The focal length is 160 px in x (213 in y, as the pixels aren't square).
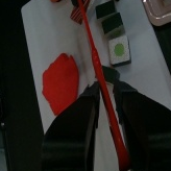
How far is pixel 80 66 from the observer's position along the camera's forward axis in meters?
0.334

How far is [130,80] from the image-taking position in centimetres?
29.9

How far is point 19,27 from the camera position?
0.403m

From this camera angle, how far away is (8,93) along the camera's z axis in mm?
397

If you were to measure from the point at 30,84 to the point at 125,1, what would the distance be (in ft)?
0.803

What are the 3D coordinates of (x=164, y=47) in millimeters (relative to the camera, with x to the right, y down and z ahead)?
(144, -52, 286)

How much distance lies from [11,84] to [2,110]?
0.046m

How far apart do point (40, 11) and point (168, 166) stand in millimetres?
378

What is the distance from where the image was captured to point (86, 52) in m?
0.332

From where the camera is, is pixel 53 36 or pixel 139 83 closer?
pixel 139 83

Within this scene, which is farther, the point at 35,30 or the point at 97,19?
the point at 35,30

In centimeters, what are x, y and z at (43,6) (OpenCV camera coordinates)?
(-9.8, -13.8, 38.1)

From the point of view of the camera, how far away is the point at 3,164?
1.960 ft

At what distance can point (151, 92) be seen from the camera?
0.936 feet

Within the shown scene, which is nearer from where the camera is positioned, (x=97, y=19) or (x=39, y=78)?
(x=97, y=19)

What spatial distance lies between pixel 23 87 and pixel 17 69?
1.55 inches

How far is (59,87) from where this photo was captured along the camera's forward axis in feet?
1.110
